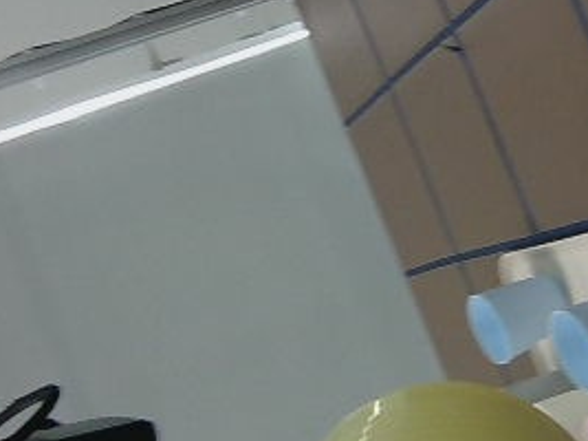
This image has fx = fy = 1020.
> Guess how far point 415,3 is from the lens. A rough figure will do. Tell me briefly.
Around 1.1 m.
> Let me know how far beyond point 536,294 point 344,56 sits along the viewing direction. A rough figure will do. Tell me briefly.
Depth difference is 0.4 m.
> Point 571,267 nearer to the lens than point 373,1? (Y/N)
Y
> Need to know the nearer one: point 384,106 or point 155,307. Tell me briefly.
Point 384,106.
